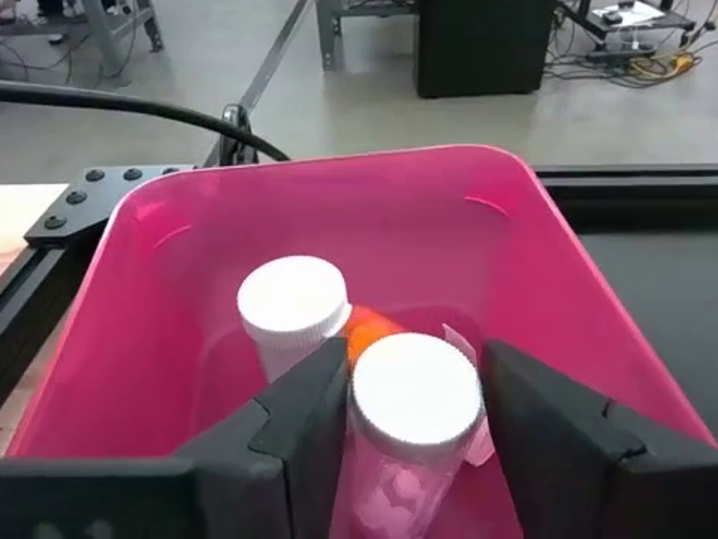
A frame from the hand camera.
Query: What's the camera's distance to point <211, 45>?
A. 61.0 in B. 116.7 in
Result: B.
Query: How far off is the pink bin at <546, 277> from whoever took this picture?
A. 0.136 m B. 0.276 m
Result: A.
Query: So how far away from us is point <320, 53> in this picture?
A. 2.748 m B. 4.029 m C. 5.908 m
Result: A.
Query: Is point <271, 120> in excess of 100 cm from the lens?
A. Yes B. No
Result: A.
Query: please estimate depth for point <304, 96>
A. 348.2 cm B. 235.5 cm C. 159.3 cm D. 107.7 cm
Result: B.
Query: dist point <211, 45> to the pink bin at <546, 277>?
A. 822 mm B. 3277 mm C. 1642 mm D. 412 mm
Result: B.
